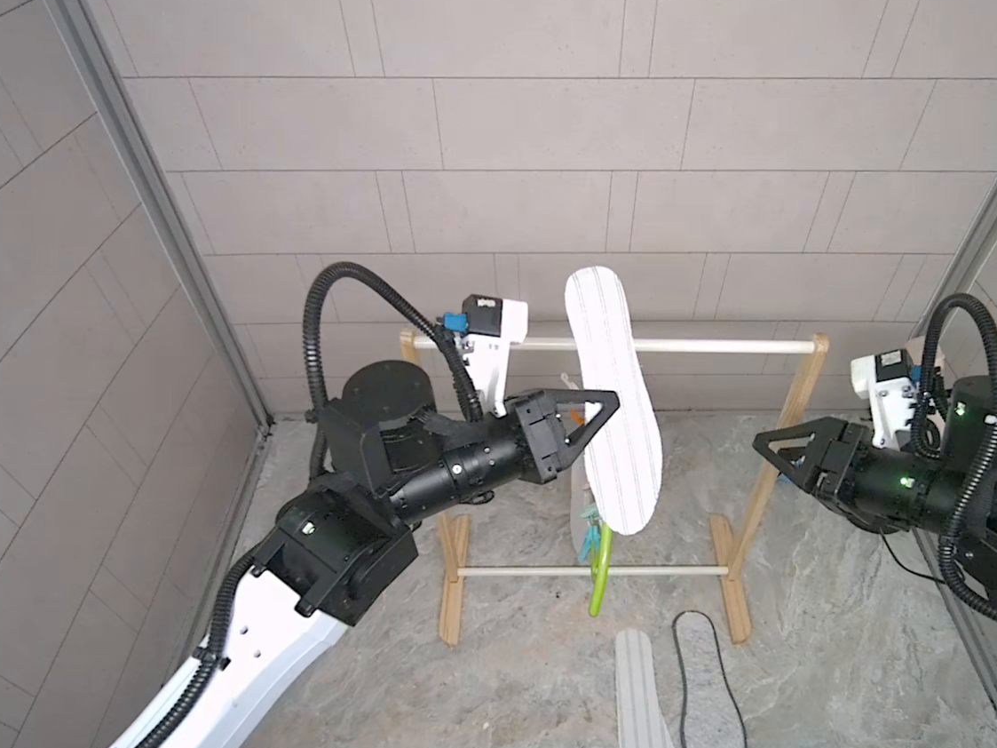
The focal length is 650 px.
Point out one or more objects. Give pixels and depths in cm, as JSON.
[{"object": "dark grey felt insole", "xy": [715, 728], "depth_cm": 85.3}]
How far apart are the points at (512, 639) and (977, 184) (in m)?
0.935
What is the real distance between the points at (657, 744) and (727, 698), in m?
0.118
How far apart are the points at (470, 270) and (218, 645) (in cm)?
76.0
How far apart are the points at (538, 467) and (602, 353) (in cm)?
12.5
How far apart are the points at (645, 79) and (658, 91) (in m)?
0.023
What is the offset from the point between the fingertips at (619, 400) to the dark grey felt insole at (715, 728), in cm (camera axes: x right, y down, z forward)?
16.0, 39.6, 31.5
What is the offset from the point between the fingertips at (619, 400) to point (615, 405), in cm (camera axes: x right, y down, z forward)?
-0.3, 0.5, -0.5
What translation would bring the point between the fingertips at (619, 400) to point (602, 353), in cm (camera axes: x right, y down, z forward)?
-1.4, -3.8, -0.4
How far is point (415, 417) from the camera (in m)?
0.406
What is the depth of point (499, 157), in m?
0.911
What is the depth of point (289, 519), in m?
0.439
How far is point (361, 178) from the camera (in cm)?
92.6
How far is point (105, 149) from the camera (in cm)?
84.7
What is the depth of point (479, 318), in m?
0.489
